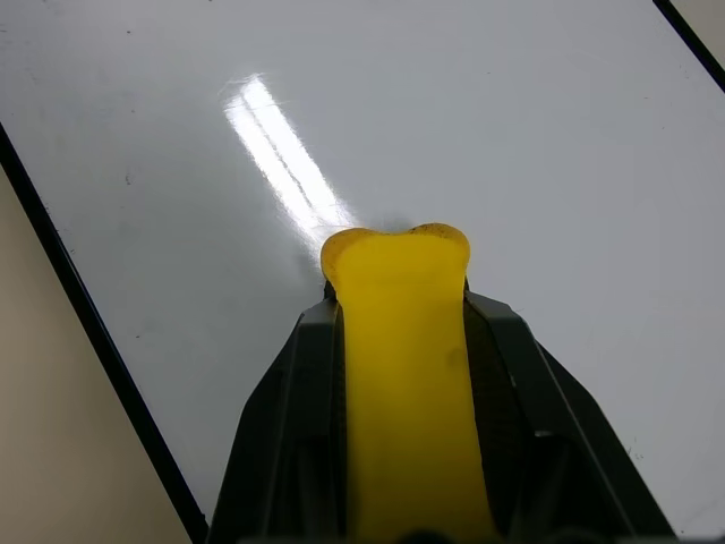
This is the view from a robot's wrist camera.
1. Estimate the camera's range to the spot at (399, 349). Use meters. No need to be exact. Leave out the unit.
0.09
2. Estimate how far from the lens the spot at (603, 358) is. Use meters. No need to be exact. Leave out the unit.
0.12
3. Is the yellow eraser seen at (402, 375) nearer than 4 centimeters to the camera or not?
No
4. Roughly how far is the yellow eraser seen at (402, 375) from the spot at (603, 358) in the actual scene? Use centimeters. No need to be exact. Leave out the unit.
6
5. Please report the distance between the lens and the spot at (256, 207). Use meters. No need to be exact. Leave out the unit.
0.11
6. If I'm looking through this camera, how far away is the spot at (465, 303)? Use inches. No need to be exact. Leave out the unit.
4
